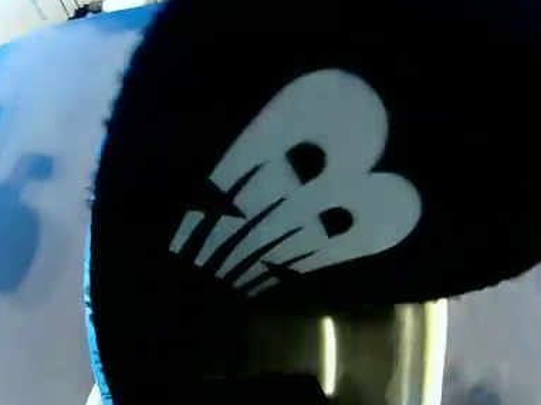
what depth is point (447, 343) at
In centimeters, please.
13.1 centimeters
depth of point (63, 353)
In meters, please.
0.125 meters
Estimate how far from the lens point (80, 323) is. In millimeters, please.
134 millimeters
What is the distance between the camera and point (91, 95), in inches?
8.5 inches
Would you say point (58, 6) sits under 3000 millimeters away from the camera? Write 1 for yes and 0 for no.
1
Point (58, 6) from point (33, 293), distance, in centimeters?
235.8 centimeters
